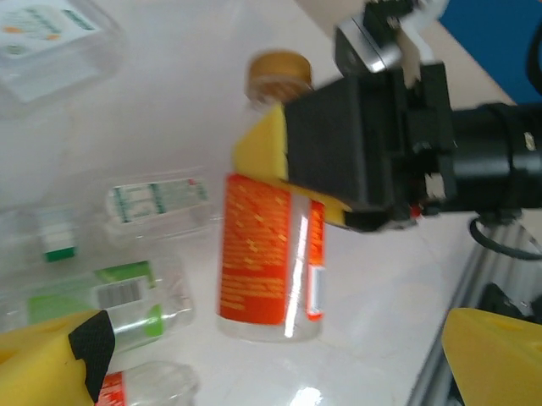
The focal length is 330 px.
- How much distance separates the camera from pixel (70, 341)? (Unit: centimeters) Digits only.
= 8
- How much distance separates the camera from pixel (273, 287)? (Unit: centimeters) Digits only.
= 16
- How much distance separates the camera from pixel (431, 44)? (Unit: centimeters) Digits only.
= 58
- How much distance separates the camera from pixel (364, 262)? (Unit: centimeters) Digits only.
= 40
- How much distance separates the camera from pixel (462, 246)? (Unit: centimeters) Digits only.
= 50
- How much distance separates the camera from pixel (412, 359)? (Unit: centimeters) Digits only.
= 36
